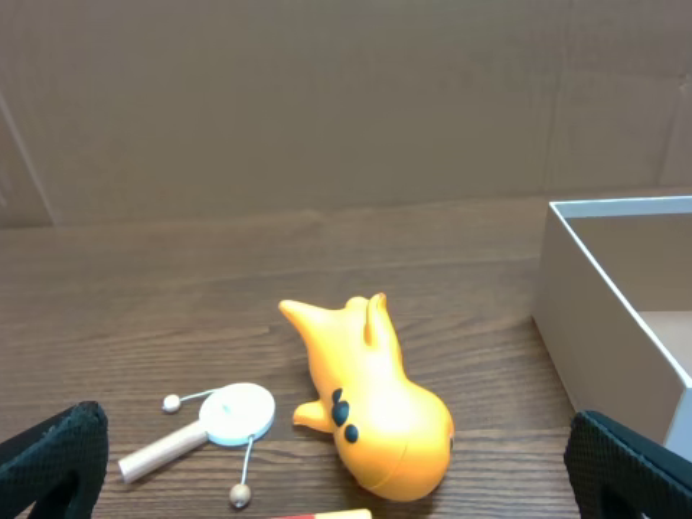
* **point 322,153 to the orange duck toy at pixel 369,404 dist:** 16 in
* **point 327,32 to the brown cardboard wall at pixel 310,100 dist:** 3 in
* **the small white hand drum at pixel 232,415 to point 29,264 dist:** 16 in
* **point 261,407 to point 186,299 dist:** 7 in
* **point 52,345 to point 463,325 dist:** 14 in
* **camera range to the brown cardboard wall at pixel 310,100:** 22 in
